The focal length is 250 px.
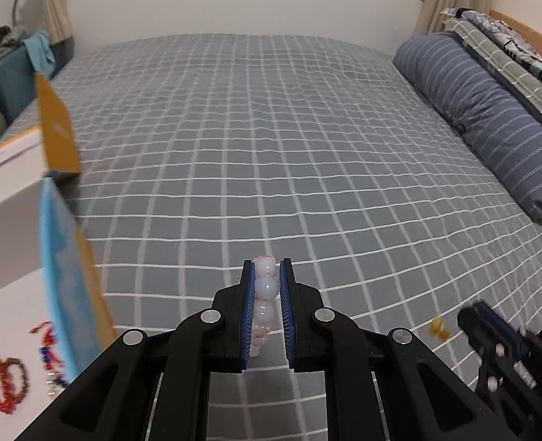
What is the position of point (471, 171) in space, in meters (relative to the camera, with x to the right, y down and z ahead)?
(0.502, -0.114, 0.470)

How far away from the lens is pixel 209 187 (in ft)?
1.138

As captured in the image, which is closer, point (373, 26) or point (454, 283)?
point (454, 283)

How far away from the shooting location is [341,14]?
0.800 meters

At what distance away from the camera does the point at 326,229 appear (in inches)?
12.45

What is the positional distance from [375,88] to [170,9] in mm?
880

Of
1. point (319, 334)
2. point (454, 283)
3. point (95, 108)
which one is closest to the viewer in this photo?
point (319, 334)

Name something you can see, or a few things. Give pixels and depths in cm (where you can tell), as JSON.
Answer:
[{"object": "pale pink bead bracelet", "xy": [266, 288]}, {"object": "blue suitcase", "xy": [14, 79]}, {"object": "blue striped pillow", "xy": [504, 120]}, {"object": "grey checked bedsheet", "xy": [288, 144], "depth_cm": 44.1}, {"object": "open cardboard box", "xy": [60, 251], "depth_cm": 15.2}]

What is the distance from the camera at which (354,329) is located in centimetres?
7.1

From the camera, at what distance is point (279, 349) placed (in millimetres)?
222

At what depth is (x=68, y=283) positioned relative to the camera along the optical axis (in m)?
0.145

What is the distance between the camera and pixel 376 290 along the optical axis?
0.265 meters

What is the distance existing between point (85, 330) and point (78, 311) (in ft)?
0.052

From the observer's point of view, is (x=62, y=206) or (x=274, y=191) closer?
(x=62, y=206)

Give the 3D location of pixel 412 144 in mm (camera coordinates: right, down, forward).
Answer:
(338, -177, 512)

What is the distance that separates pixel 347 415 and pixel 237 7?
1.164 meters

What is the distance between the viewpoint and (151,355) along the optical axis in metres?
0.064

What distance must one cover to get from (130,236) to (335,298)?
251 mm
